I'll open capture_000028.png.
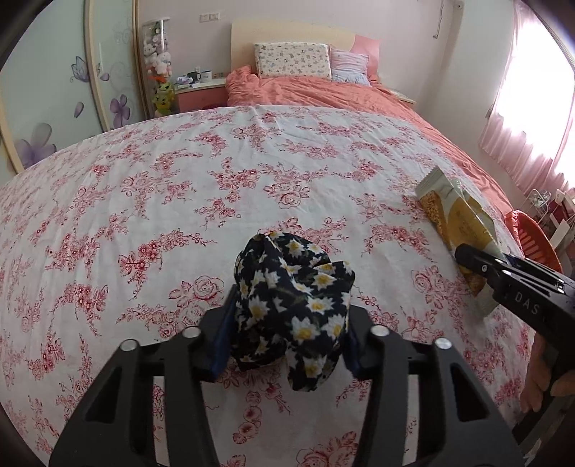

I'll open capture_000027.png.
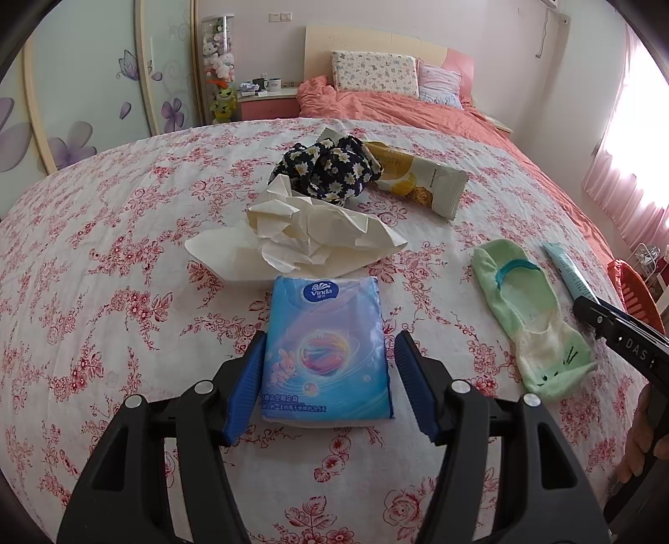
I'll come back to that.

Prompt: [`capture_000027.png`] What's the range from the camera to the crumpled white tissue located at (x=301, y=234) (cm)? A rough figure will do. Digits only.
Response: 13

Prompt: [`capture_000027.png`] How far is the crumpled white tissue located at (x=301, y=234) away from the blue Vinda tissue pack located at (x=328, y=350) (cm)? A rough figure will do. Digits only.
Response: 6

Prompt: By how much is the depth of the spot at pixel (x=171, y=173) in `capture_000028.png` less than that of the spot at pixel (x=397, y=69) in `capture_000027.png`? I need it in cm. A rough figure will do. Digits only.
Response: 127

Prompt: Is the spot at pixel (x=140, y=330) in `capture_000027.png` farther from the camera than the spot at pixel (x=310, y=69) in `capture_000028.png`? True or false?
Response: False

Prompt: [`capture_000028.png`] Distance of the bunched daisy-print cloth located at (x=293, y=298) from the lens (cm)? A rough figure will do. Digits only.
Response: 8

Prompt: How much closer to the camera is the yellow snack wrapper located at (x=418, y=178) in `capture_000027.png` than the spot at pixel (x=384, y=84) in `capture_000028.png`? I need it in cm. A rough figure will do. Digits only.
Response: 181

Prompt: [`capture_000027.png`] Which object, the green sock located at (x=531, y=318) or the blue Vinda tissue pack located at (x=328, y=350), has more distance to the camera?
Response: green sock

